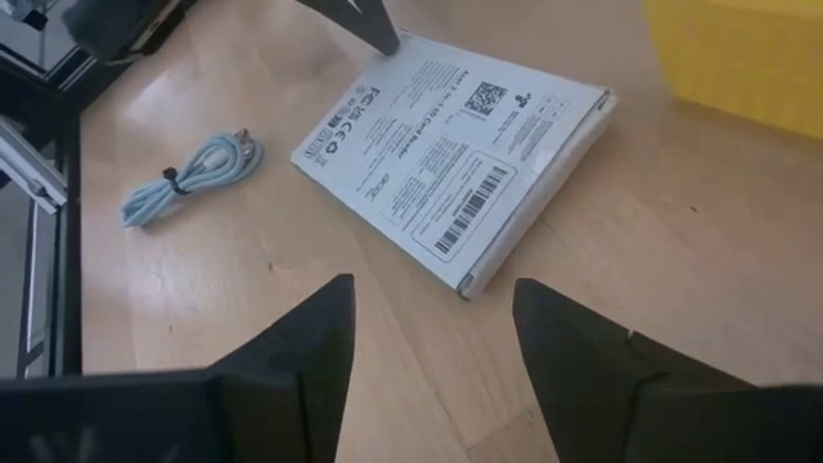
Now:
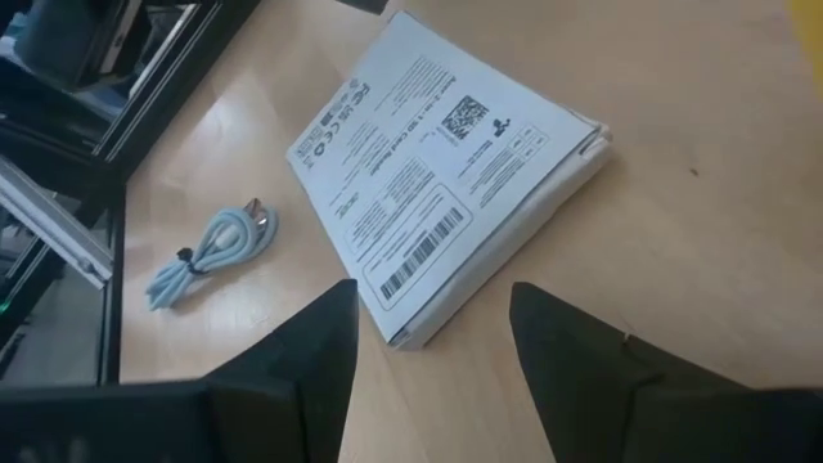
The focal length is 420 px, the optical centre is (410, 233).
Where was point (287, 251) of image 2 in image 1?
[273, 175]
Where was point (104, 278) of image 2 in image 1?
[58, 203]
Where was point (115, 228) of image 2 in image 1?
[67, 158]
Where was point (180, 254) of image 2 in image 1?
[165, 172]
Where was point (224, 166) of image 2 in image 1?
[203, 103]
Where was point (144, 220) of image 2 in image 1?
[106, 150]
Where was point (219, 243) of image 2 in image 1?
[207, 164]
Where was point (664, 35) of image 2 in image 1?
[588, 30]
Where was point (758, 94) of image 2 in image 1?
[639, 75]
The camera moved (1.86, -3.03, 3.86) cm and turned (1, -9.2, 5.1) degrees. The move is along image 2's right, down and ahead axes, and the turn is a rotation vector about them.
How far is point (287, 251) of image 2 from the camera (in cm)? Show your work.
Same point in image 1: (273, 175)
Lens distortion: small
With the camera's turn undone = (273, 175) rotated by (-1, 9.2, -5.1) degrees = (341, 194)
Disparity in y = 194 − 251 = -57 px
Pixels from centre = 194 − 233 = -39 px
Depth = (focal length × move down − pixels from centre × move ahead) / disparity = (420 × (-3.03) − (-39) × 3.86) / (-57) = (-1272.6 − (-150.54)) / (-57) = -1122.06 / (-57) = 19.7 cm
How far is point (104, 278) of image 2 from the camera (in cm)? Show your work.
Same point in image 1: (58, 203)
Lens distortion: small
With the camera's turn undone = (58, 203) rotated by (-1, 9.2, -5.1) degrees = (159, 238)
Disparity in x = 159 − 104 = 55 px
Pixels from centre = 159 − 410 = -251 px
Depth = (focal length × move right − pixels from centre × move ahead) / disparity = (420 × 1.86 − (-251) × 3.86) / 55 = (781.2 − (-968.86)) / 55 = 1750.06 / 55 = 31.8 cm
